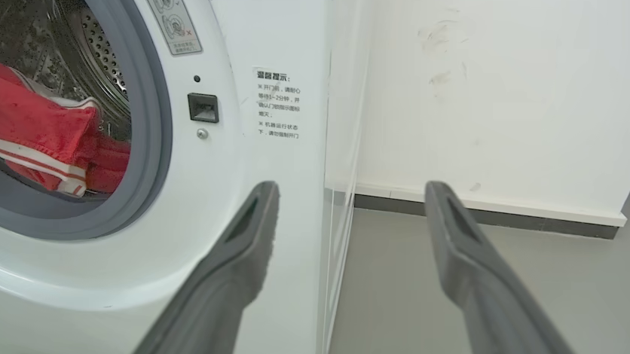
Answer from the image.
What's the z-distance of the clothes at 2,114 from the camera in inches? Reply in plain English. -> Looks like 14.0 in.
Compute the norm of the vector from the white wall at 544,54 to the clothes at 2,114. (in inches) Reply in plain English. -> My estimate is 33.8 in.
From where the camera sits, does the white wall at 544,54 lie nearer than the surface at 602,198? Answer yes or no. -> yes
Which sits further from the lens, the surface at 172,1 or the surface at 102,343? Reply in plain English. -> The surface at 102,343.
Okay, the surface at 151,36 versus the surface at 386,193: which one's closer to the camera? Reply in plain English. -> The surface at 151,36 is the nearer one.
